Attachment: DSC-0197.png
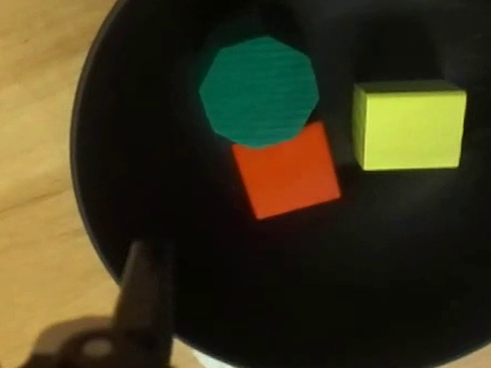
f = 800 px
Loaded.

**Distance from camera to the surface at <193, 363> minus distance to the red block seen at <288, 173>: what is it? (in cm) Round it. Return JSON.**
{"result_cm": 8}

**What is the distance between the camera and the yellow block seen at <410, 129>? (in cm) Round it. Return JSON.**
{"result_cm": 28}

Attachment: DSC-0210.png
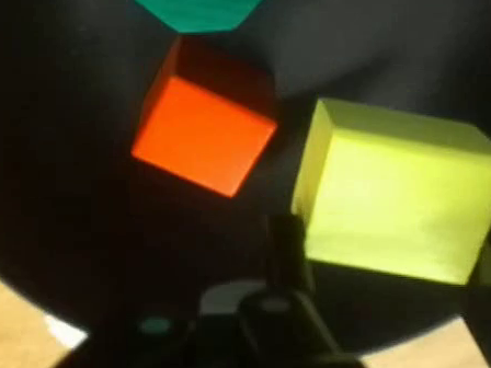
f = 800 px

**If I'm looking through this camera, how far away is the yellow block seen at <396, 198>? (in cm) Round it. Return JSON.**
{"result_cm": 15}

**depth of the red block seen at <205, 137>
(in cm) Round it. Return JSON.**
{"result_cm": 22}

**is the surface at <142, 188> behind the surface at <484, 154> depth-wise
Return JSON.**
{"result": true}

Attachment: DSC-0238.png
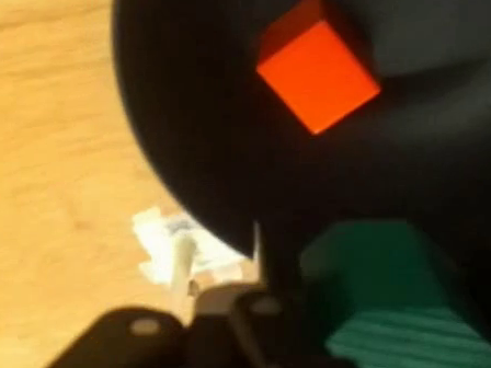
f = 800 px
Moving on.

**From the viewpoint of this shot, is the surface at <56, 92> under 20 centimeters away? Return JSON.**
{"result": false}

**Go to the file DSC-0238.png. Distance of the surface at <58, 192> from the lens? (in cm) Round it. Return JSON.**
{"result_cm": 34}

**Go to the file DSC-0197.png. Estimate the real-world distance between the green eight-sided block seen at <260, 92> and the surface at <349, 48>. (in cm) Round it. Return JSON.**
{"result_cm": 5}

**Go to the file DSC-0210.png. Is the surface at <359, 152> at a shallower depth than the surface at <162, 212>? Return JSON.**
{"result": true}

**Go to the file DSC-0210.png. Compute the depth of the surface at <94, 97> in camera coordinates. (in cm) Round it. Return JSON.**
{"result_cm": 24}

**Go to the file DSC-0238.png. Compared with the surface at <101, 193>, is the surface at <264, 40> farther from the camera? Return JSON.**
{"result": false}

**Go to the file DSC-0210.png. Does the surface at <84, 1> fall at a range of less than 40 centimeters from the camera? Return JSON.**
{"result": true}

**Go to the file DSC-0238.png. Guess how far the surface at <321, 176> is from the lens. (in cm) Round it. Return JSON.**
{"result_cm": 29}

